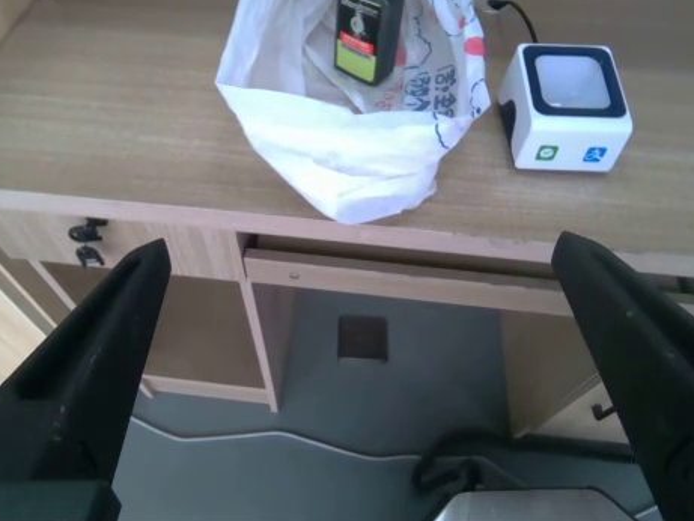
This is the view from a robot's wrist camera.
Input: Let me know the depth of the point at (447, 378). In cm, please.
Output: That's 112.8 centimeters.
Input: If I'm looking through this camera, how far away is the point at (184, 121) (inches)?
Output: It's 20.0 inches away.
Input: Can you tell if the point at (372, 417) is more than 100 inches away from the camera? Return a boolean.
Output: false
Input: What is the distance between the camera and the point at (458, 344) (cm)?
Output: Roughly 117.5 centimeters from the viewpoint.
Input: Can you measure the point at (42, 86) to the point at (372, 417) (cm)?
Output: 85.2 centimeters
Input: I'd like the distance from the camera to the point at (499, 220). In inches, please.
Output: Around 18.2 inches.
